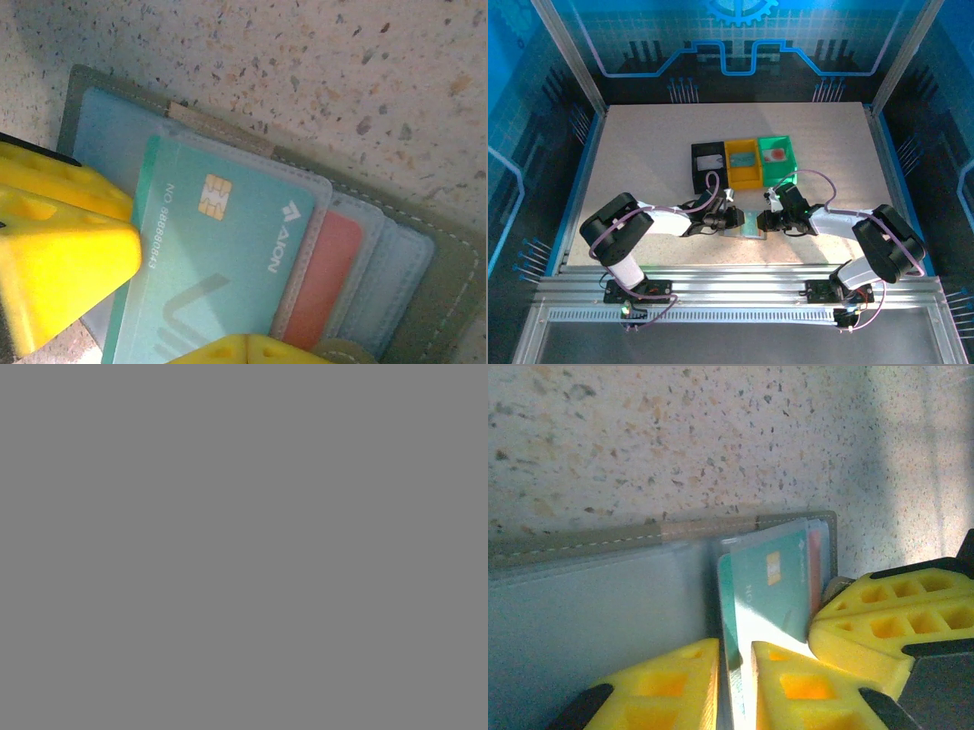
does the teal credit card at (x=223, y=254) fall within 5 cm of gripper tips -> Yep.
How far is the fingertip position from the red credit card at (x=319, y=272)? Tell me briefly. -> The red credit card at (x=319, y=272) lies roughly 3.0 cm from the fingertips.
